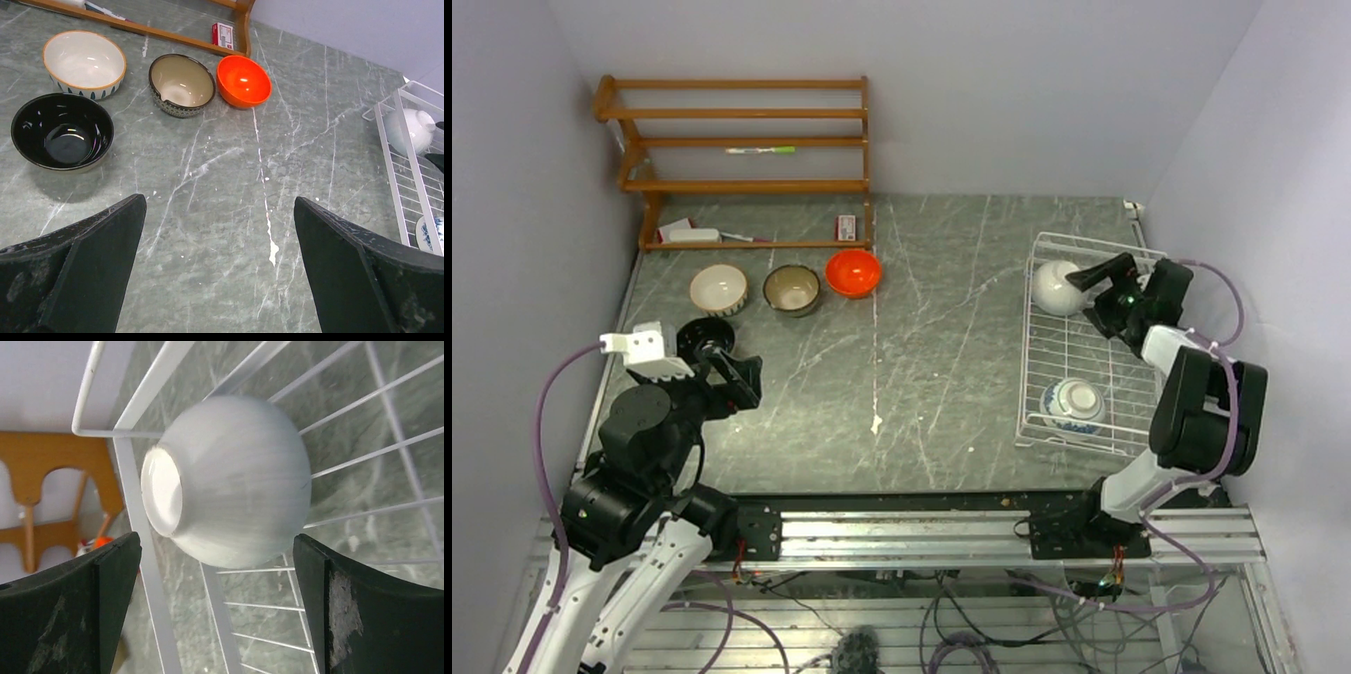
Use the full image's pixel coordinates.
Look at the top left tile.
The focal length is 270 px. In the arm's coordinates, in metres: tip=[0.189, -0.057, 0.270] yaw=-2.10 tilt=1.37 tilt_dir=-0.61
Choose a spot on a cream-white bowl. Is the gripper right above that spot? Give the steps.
Cream-white bowl: at (84, 61)
Going straight down, the gripper lands at: (146, 265)
Error right in the picture ≈ -0.146 m
Error up in the picture ≈ 0.298 m
Picture right, in the arm's axes = (cos(yaw), sin(yaw)) = (cos(-2.10), sin(-2.10)) = (-0.505, -0.863)
Picture up, in the arm's axes = (-sin(yaw), cos(yaw)) = (0.863, -0.505)
Move = error right × picture right + error up × picture up = -0.146 × (-0.505, -0.863) + 0.298 × (0.863, -0.505) = (0.331, -0.024) m
Target = tip + move = (0.189, -0.057) + (0.331, -0.024) = (0.520, -0.081) m
Length of the move = √(0.331² + (-0.024)²) = 0.332 m
Lined up (within 0.02 m)? 0.332 ≥ 0.02, so no
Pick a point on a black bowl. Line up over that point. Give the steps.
Black bowl: at (62, 131)
Going straight down, the gripper lands at: (146, 265)
Error right in the picture ≈ -0.141 m
Error up in the picture ≈ 0.164 m
Picture right, in the arm's axes = (cos(yaw), sin(yaw)) = (cos(-2.10), sin(-2.10)) = (-0.505, -0.863)
Picture up, in the arm's axes = (-sin(yaw), cos(yaw)) = (0.863, -0.505)
Move = error right × picture right + error up × picture up = -0.141 × (-0.505, -0.863) + 0.164 × (0.863, -0.505) = (0.213, 0.039) m
Target = tip + move = (0.189, -0.057) + (0.213, 0.039) = (0.402, -0.018) m
Length of the move = √(0.213² + 0.039²) = 0.217 m
Lined up to begin with (within 0.02 m)? 0.217 ≥ 0.02, so no
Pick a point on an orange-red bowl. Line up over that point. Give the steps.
Orange-red bowl: at (243, 81)
Going straight down, the gripper lands at: (146, 265)
Error right in the picture ≈ 0.137 m
Error up in the picture ≈ 0.357 m
Picture right, in the arm's axes = (cos(yaw), sin(yaw)) = (cos(-2.10), sin(-2.10)) = (-0.505, -0.863)
Picture up, in the arm's axes = (-sin(yaw), cos(yaw)) = (0.863, -0.505)
Move = error right × picture right + error up × picture up = 0.137 × (-0.505, -0.863) + 0.357 × (0.863, -0.505) = (0.239, -0.299) m
Target = tip + move = (0.189, -0.057) + (0.239, -0.299) = (0.428, -0.356) m
Length of the move = √(0.239² + (-0.299)²) = 0.383 m
Lined up to begin with (within 0.02 m)? 0.383 ≥ 0.02, so no
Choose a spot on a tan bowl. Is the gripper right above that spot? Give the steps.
Tan bowl: at (181, 85)
Going straight down, the gripper lands at: (146, 265)
Error right in the picture ≈ 0.016 m
Error up in the picture ≈ 0.307 m
Picture right, in the arm's axes = (cos(yaw), sin(yaw)) = (cos(-2.10), sin(-2.10)) = (-0.505, -0.863)
Picture up, in the arm's axes = (-sin(yaw), cos(yaw)) = (0.863, -0.505)
Move = error right × picture right + error up × picture up = 0.016 × (-0.505, -0.863) + 0.307 × (0.863, -0.505) = (0.257, -0.169) m
Target = tip + move = (0.189, -0.057) + (0.257, -0.169) = (0.446, -0.226) m
Length of the move = √(0.257² + (-0.169)²) = 0.308 m
Lined up (within 0.02 m)? 0.308 ≥ 0.02, so no
